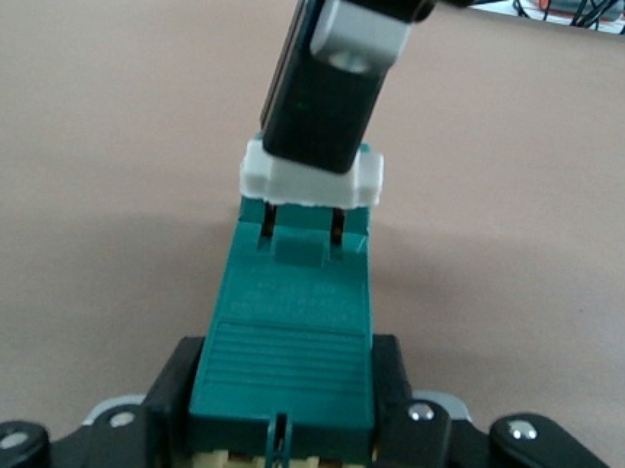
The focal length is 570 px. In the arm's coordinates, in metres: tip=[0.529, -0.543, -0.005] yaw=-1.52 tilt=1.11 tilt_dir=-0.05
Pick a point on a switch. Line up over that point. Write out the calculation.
Switch: pixel (288, 324)
Going straight down, the gripper lands at: (289, 367)
Error right in the picture ≈ -0.003 m
Error up in the picture ≈ -0.007 m (measured in the arm's xy plane; from this camera angle, the point appears above the landing spot)
Picture right, in the arm's axes = (cos(yaw), sin(yaw)) = (cos(-1.52), sin(-1.52)) = (0.051, -0.999)
Picture up, in the arm's axes = (-sin(yaw), cos(yaw)) = (0.999, 0.051)
Move = error right × picture right + error up × picture up = -0.003 × (0.051, -0.999) + (-0.007) × (0.999, 0.051) = (-0.007, 0.003) m
New position = tip + move = (0.529, -0.543) + (-0.007, 0.003) = (0.522, -0.540) m
Distance to move = √((-0.007)² + 0.003²) = 0.008 m
Already lined up (within 0.02 m)? 0.008 < 0.02, so yes
